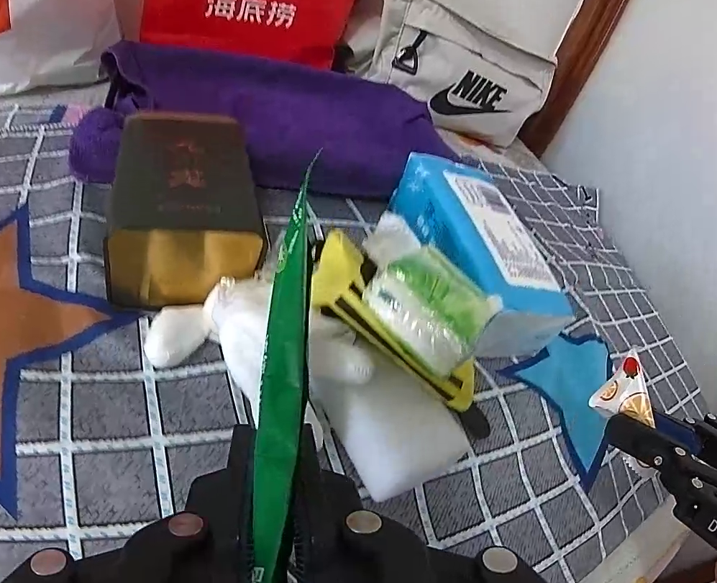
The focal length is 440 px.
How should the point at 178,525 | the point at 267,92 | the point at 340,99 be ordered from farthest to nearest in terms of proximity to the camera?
the point at 340,99, the point at 267,92, the point at 178,525

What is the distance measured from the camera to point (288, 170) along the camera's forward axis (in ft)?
1.062

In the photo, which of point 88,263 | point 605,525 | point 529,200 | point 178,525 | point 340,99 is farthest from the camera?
point 529,200

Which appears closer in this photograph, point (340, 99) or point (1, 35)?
point (1, 35)

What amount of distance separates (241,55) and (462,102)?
0.966 ft

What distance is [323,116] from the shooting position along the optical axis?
448 mm

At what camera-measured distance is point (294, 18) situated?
420mm

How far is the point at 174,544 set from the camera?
0.058 m

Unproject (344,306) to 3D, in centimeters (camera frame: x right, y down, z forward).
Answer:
(-0.6, 0.7, 19.6)

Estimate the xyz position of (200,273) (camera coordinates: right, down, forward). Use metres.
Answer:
(-0.080, -0.010, 0.214)

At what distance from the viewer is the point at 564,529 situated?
0.777ft

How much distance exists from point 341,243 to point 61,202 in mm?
192

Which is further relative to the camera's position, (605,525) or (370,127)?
(370,127)

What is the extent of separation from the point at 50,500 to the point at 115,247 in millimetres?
121

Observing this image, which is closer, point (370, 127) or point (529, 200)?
point (370, 127)

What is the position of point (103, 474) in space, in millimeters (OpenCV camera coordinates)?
(-107, 79, 156)

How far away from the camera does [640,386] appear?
21.2 centimetres

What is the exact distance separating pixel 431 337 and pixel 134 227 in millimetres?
140

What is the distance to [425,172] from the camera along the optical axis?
0.332m

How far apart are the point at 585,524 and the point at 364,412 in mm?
191

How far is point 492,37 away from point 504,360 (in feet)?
1.514

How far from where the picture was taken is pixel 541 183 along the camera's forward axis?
2.015 feet

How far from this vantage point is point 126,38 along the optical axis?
1.270ft
